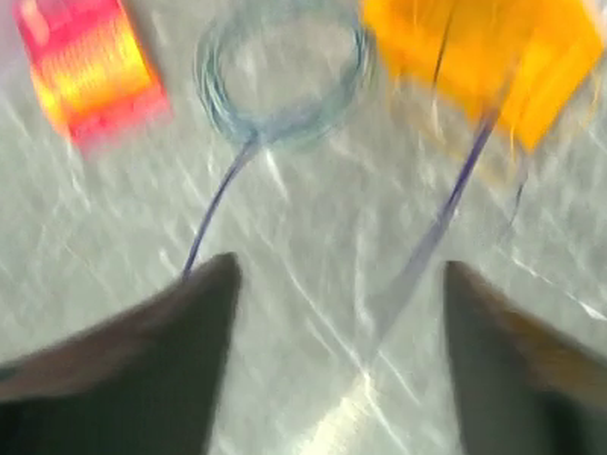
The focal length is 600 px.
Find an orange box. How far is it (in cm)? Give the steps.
Position in the image: (96, 82)
Opposite edges: (33, 82), (135, 34)
Size in the image = sqrt((135 - 33)^2 + (82 - 34)^2) = 113 px
True size: about 10.9 cm
Distance from the camera = focal length * true size / size in the image = 600 * 10.9 / 113 = 57.9 cm
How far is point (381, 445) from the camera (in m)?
0.461
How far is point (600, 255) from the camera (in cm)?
48.9
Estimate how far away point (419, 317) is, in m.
0.491
